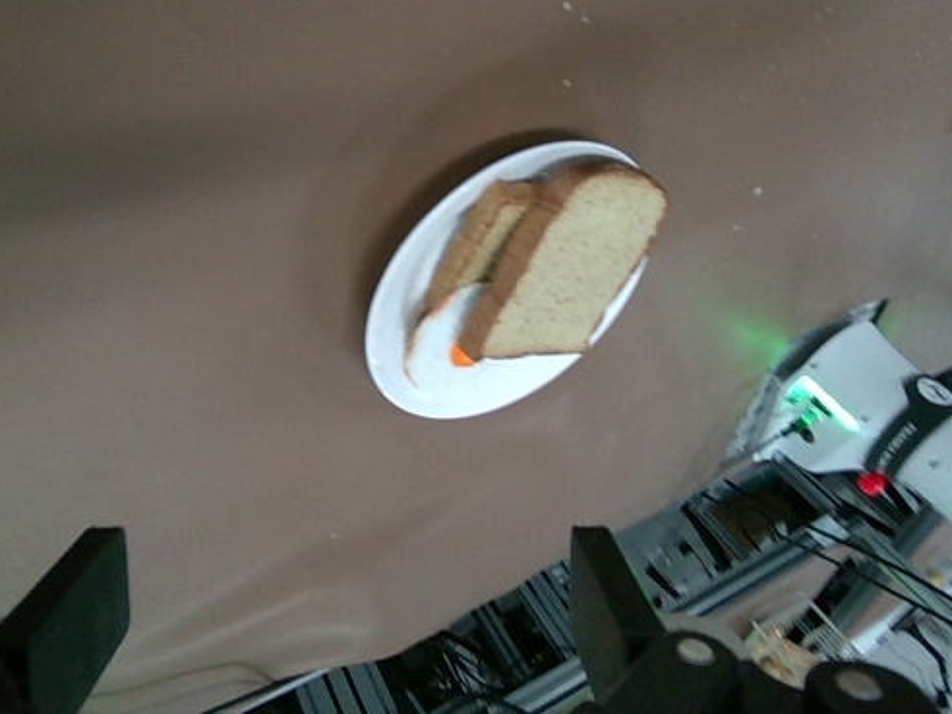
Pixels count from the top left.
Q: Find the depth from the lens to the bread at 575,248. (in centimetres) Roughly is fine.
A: It's about 44 cm away.
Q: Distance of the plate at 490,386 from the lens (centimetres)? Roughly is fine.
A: Its depth is about 53 cm.
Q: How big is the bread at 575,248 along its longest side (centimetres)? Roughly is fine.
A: Approximately 14 cm.
